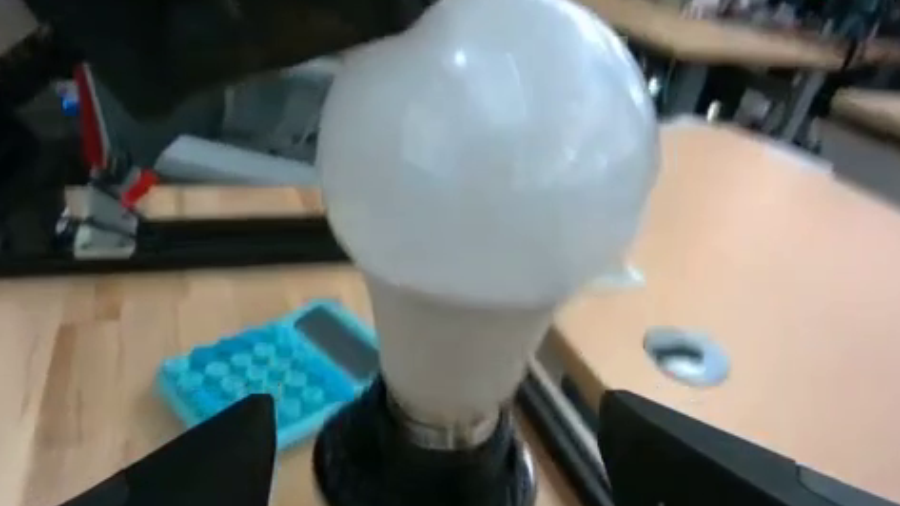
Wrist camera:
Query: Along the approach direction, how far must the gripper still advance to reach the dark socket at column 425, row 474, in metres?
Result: 0.022 m
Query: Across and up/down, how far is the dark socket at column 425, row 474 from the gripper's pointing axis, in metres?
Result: left by 0.003 m, then down by 0.026 m
